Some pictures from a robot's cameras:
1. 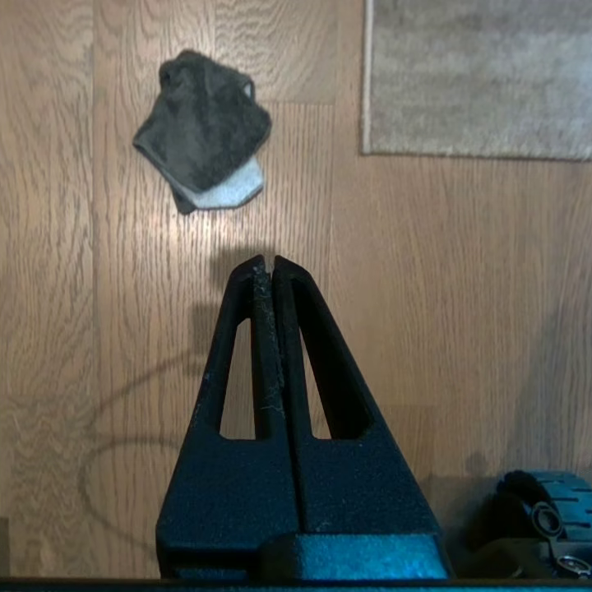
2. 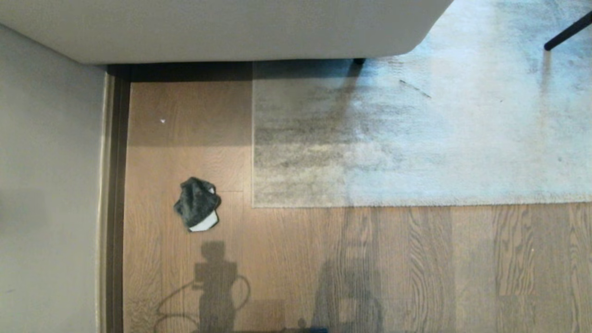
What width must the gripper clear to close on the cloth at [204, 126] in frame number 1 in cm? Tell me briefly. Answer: The cloth at [204, 126] in frame number 1 measures 11.8 centimetres across.
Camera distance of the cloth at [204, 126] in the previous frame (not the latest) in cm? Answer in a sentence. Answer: The camera is separated from the cloth at [204, 126] in the previous frame (not the latest) by 52.0 centimetres.
